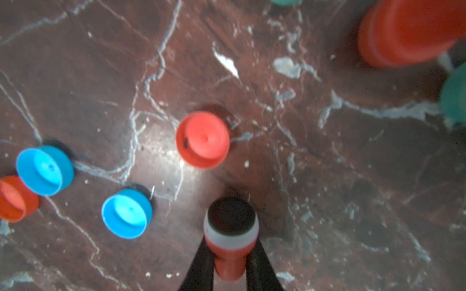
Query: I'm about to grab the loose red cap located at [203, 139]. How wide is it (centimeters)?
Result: About 2.8 centimeters
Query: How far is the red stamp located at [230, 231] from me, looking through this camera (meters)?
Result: About 0.070 meters
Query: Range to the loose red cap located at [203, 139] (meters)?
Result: About 0.084 meters
